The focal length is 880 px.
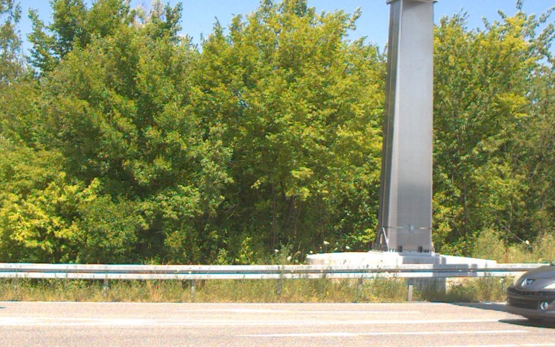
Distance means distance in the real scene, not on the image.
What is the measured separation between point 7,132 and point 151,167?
26.4ft

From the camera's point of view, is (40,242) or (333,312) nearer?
(333,312)

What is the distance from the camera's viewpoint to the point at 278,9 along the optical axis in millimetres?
24622

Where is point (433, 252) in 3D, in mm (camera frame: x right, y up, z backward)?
(4192, -2037, -23631)

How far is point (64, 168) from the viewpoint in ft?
73.4

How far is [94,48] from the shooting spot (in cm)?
2318

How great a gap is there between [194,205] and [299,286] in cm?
322

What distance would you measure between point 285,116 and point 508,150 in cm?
1259

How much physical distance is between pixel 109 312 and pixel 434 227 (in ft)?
51.0

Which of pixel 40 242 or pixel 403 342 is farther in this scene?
pixel 40 242

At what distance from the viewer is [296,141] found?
23557 millimetres

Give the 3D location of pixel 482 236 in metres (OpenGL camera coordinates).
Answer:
(6.36, -1.86, -27.34)

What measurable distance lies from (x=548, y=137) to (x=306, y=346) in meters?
22.1

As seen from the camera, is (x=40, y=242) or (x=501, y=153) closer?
(x=40, y=242)

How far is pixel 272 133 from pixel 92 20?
6572 mm

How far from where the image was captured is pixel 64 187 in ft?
73.6

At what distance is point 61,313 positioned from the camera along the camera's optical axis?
1600 centimetres

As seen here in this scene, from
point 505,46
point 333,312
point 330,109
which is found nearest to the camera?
point 333,312

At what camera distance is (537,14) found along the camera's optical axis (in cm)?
3458

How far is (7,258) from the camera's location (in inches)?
863

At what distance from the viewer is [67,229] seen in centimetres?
2148

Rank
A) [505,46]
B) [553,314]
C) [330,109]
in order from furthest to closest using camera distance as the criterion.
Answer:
[505,46] > [330,109] > [553,314]

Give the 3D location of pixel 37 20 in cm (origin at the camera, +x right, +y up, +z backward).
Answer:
(-726, 441, -2681)
